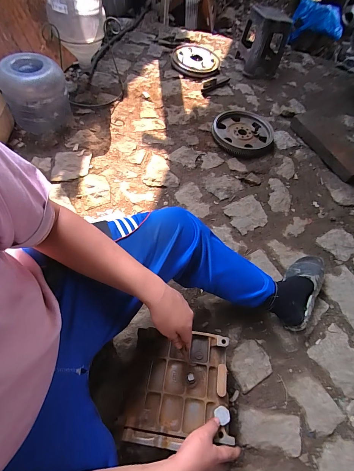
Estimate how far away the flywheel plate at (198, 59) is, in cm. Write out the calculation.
Opposite edges: (171, 61), (219, 61)
Real size: about 31.1 cm
Apparent size = 219 - 171 = 48 px
Focal length: about 250 px
Depth = focal length * real size / apparent size = 250 * 31.1 / 48 = 162.0 cm
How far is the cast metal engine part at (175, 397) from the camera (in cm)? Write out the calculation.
Opposite edges: (153, 329), (153, 447)
Real size: about 27.9 cm
Apparent size = 447 - 329 = 118 px
Depth = focal length * real size / apparent size = 250 * 27.9 / 118 = 59.1 cm
